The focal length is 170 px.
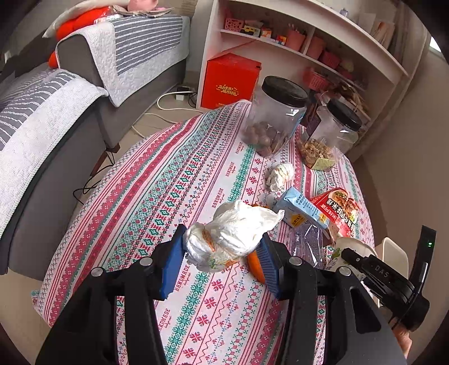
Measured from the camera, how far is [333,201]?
27.9 centimetres

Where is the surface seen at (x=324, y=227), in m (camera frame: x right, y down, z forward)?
(0.166, 0.066, 0.235)

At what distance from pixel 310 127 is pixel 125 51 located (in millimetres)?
632

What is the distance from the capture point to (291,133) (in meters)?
0.343

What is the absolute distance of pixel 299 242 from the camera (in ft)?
0.853

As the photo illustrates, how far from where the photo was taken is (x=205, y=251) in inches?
3.70

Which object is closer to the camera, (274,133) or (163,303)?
(163,303)

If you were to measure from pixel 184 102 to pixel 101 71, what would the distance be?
0.616 metres

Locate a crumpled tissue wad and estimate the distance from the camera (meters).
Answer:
(232,233), 0.090 meters

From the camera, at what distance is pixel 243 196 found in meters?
0.306

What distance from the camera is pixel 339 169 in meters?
0.407

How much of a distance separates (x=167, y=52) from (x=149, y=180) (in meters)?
0.744

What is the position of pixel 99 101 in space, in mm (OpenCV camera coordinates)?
(-396, -274, 411)

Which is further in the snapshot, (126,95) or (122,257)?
(126,95)

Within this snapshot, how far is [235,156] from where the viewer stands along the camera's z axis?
1.198 ft

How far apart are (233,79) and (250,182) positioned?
26.66 inches

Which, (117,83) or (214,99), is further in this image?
(214,99)

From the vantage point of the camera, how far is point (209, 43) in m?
0.606
